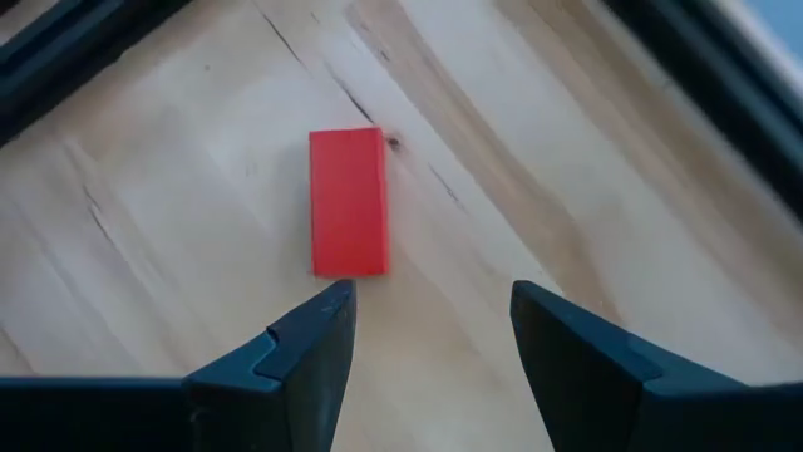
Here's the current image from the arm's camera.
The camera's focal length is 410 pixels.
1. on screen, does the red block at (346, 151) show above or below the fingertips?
above
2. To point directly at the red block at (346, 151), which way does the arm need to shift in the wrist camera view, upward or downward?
up
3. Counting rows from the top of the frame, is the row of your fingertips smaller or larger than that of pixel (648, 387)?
smaller
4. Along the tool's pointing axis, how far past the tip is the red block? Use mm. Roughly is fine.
71 mm
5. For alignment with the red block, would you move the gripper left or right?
left
